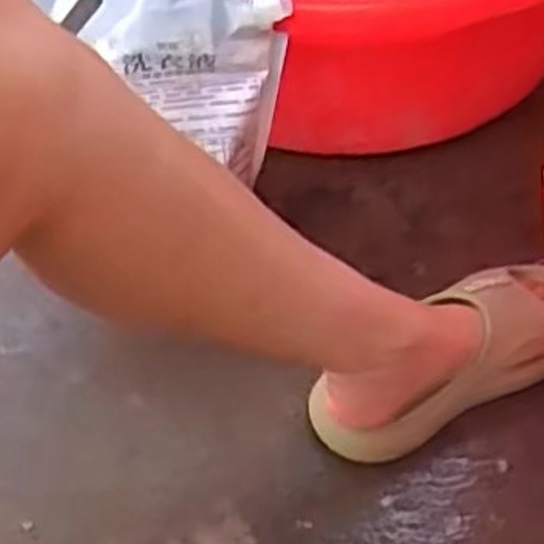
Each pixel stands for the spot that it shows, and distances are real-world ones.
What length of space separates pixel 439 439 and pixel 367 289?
0.16 metres

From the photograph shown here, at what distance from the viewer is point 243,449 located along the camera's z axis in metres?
0.70

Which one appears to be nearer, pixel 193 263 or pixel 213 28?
pixel 193 263

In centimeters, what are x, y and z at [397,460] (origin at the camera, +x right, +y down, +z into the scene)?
(8.8, 13.3, 69.0)

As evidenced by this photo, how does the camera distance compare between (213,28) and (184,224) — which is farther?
(213,28)

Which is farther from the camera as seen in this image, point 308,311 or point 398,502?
point 398,502

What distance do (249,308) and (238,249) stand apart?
0.06 meters

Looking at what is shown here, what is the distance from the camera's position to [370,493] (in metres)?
0.68

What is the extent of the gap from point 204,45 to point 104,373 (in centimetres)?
26.6

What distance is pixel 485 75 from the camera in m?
0.81

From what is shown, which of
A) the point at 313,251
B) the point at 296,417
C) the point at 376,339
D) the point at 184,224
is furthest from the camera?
the point at 296,417

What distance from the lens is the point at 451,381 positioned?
2.232 ft

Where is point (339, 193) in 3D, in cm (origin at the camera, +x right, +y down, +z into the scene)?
(6.0, -7.1, 85.2)

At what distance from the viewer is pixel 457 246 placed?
0.84m

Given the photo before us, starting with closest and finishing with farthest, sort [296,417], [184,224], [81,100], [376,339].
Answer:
[81,100] → [184,224] → [376,339] → [296,417]

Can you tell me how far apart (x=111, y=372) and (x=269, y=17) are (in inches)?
11.75

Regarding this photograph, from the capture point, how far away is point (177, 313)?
543 mm

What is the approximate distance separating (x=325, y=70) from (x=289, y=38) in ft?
0.19

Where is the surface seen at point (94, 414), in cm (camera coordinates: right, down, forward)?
(-13.8, 11.0, 73.5)

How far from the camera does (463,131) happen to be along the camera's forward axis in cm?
88.8

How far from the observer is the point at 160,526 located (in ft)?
2.19

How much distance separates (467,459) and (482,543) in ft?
0.20

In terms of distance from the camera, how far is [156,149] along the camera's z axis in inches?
17.13
